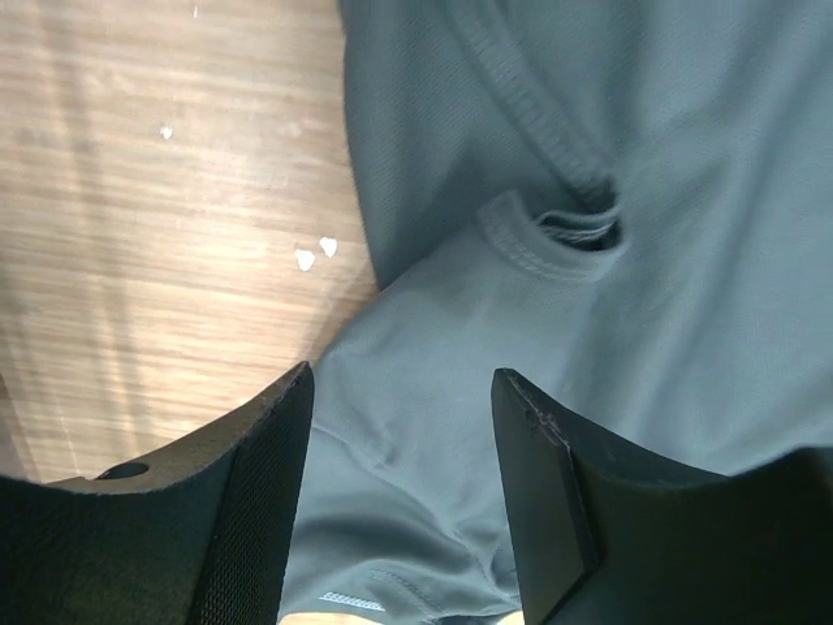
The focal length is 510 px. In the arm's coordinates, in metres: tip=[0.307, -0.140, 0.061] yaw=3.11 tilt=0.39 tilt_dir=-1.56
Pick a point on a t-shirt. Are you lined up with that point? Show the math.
T-shirt: pixel (596, 181)
Where the gripper would land: (408, 312)
Offset right in the picture ≈ 0.062 m
Offset up in the picture ≈ 0.047 m
Picture right, in the arm's axes = (cos(yaw), sin(yaw)) = (cos(3.11), sin(3.11)) = (-1.000, 0.032)
Picture up, in the arm's axes = (-sin(yaw), cos(yaw)) = (-0.032, -1.000)
Move = offset right × picture right + offset up × picture up = 0.062 × (-1.000, 0.032) + 0.047 × (-0.032, -1.000) = (-0.064, -0.045) m
Target = tip + move = (0.307, -0.140) + (-0.064, -0.045) = (0.243, -0.185) m
Distance to move = √((-0.064)² + (-0.045)²) = 0.078 m
Lined up (within 0.02 m)? 0.078 ≥ 0.02, so no
